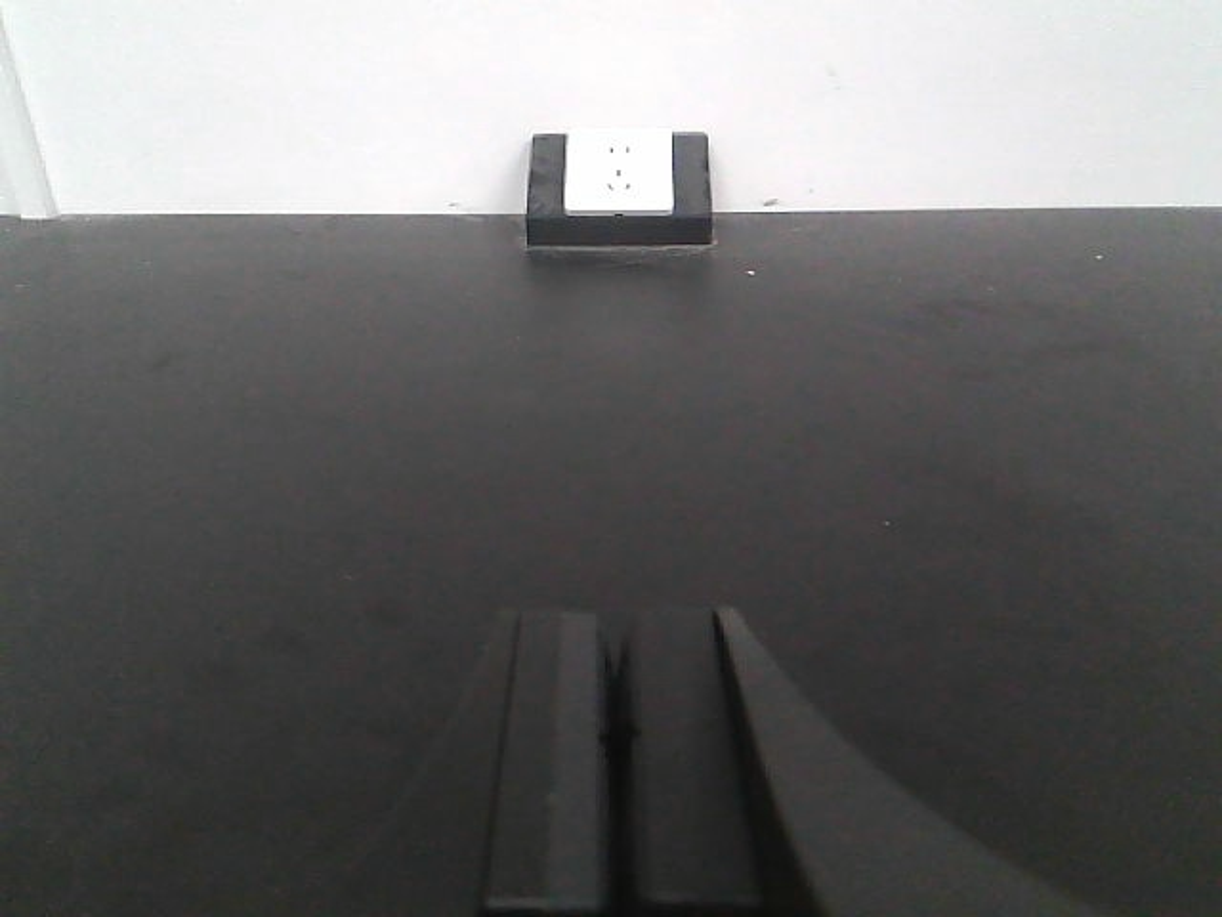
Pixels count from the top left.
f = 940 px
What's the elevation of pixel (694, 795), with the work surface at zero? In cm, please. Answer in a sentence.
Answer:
Relative to the work surface, the height of pixel (694, 795) is 17.3 cm.
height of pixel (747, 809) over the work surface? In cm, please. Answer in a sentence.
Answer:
Relative to the work surface, the height of pixel (747, 809) is 17.4 cm.
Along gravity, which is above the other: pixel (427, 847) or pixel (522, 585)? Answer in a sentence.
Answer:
The one that's higher is pixel (427, 847).
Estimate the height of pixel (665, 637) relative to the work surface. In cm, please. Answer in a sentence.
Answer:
Relative to the work surface, the height of pixel (665, 637) is 16.9 cm.
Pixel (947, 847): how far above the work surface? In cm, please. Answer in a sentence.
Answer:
Measured up from the work surface, pixel (947, 847) is at 18.0 cm.
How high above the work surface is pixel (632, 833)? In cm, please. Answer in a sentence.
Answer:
Relative to the work surface, the height of pixel (632, 833) is 17.5 cm.
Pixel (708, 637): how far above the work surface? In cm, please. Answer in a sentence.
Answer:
Relative to the work surface, the height of pixel (708, 637) is 16.9 cm.
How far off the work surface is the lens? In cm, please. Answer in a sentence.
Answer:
The camera is 24.3 cm above the work surface.
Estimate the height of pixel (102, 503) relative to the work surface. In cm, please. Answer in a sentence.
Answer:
Measured up from the work surface, pixel (102, 503) is at 0.0 cm.
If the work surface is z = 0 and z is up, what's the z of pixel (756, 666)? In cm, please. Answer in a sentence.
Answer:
Pixel (756, 666) is 17.1 cm above the work surface.
